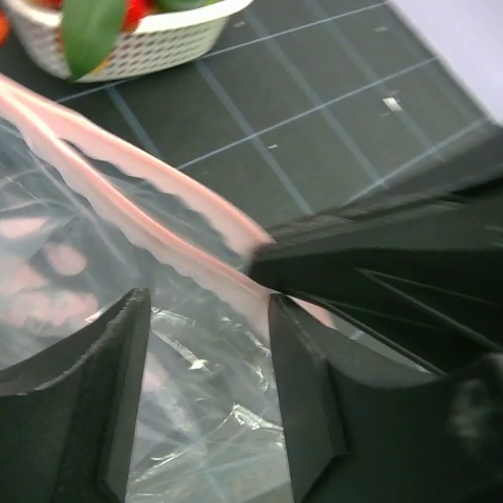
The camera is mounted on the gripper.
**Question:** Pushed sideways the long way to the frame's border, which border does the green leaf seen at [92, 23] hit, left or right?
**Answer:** right

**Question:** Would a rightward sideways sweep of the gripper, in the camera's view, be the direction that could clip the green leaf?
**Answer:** no

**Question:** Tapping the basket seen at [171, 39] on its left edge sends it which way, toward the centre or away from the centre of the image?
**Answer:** toward the centre

